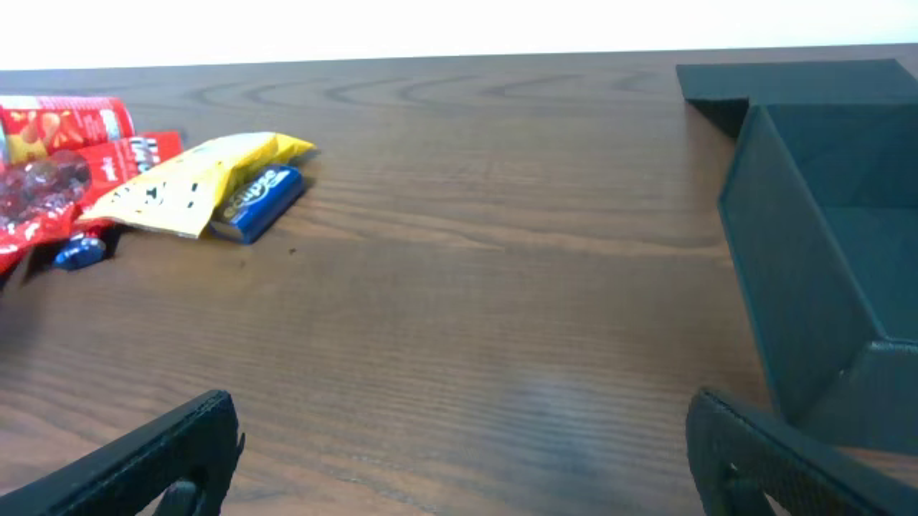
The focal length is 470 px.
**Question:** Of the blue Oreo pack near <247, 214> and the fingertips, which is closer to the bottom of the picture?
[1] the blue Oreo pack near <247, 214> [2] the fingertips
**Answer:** [2] the fingertips

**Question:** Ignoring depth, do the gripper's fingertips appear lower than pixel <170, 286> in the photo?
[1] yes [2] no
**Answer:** [1] yes

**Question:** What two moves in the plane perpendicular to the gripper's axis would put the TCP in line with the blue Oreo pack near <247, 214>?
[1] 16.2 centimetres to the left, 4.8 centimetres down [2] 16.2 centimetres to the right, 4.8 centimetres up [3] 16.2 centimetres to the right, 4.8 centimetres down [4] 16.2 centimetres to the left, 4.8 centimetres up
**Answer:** [1] 16.2 centimetres to the left, 4.8 centimetres down

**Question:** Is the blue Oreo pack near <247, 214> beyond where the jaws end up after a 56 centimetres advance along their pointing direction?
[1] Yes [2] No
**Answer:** [2] No

